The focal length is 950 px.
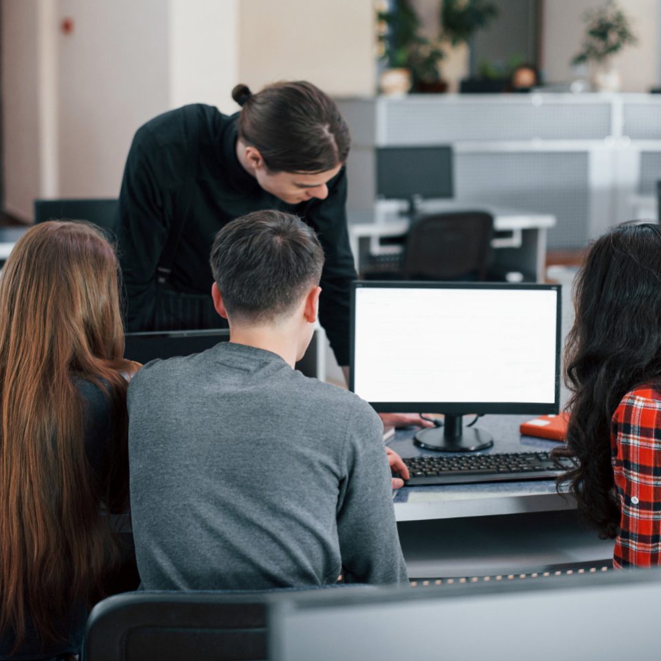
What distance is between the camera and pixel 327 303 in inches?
86.3

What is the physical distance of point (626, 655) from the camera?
1.90 feet

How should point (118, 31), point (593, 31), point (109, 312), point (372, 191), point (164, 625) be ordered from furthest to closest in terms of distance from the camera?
1. point (593, 31)
2. point (372, 191)
3. point (118, 31)
4. point (109, 312)
5. point (164, 625)

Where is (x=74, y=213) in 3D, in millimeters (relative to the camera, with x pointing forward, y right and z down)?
(3109, -833, -382)

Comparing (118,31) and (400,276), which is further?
(118,31)

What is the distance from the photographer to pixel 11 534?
4.30 feet

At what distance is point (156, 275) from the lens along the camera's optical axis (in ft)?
7.29

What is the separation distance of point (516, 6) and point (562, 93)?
335cm

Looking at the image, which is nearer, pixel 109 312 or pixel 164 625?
pixel 164 625

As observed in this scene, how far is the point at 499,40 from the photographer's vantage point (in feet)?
31.6

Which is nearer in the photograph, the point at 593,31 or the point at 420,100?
the point at 420,100

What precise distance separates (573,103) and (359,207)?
1.64 metres

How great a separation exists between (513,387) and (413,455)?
0.24 metres

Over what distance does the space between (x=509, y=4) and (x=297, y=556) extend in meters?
9.26

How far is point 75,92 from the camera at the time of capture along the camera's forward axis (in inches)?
258

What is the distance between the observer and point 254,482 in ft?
3.76

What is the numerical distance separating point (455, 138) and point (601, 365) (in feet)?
16.8

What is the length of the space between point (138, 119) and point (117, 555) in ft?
13.7

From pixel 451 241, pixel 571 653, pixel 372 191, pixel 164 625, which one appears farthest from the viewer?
pixel 372 191

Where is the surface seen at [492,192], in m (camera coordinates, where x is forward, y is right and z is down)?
(6.64, 1.12, -0.96)

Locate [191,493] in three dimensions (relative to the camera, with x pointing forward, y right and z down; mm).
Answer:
(1163, -170, 199)

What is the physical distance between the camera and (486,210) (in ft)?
15.7

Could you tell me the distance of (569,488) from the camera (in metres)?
1.66
